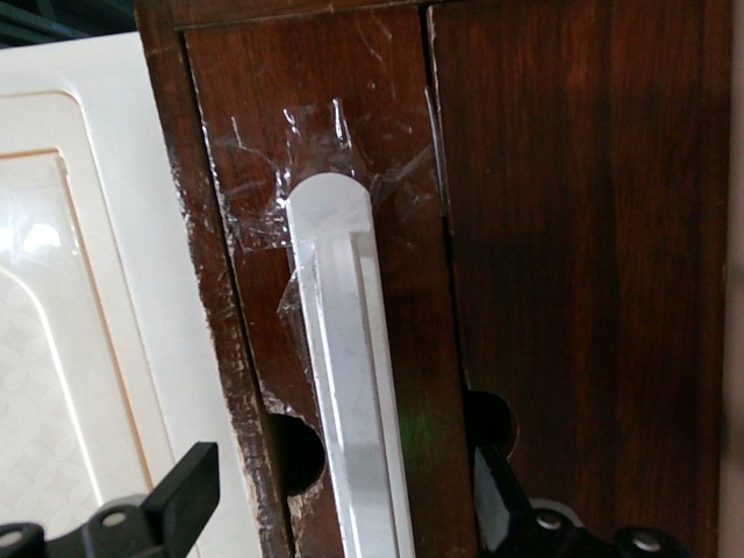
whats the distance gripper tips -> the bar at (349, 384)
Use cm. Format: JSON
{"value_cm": 3.0}

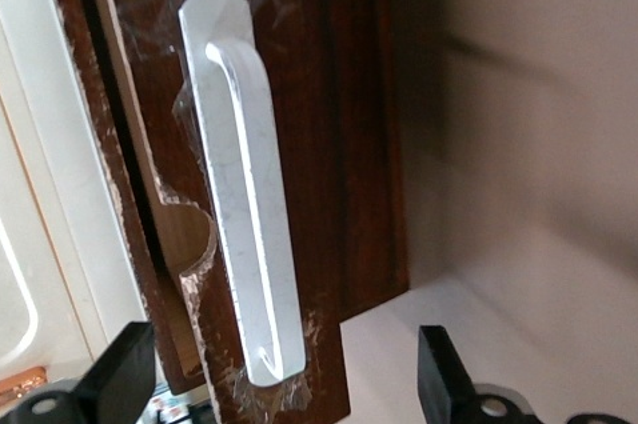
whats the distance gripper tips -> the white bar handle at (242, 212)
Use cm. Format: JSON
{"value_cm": 8.2}

